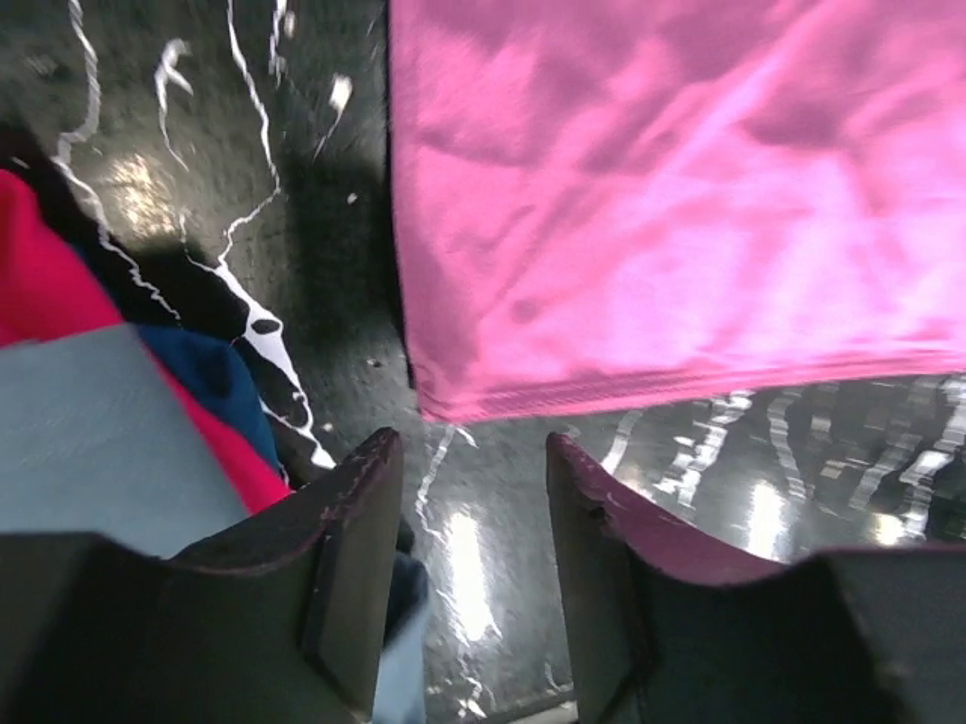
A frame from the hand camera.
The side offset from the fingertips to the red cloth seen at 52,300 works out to 92 mm to the left.
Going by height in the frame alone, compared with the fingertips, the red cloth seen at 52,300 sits higher.
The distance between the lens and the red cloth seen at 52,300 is 126 mm.
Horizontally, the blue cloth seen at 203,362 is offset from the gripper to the left.
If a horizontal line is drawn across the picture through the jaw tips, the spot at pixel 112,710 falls below it.
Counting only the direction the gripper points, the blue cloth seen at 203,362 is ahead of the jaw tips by 20 mm.
